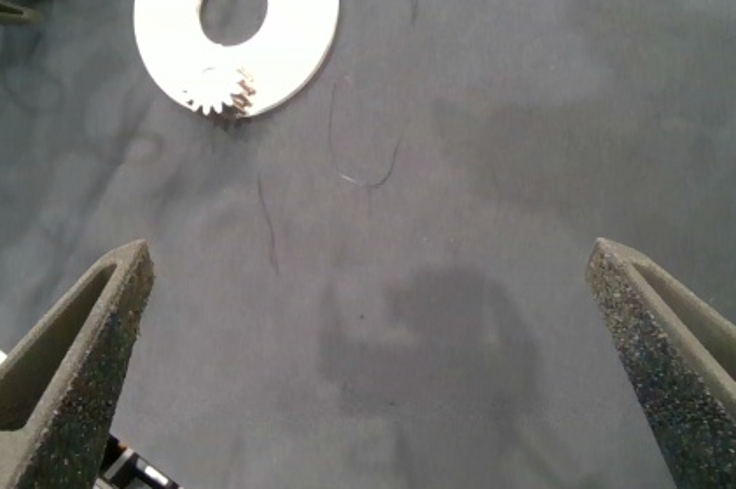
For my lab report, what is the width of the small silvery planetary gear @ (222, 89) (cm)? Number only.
4.3

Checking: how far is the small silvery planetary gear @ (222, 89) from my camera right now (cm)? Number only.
34.8

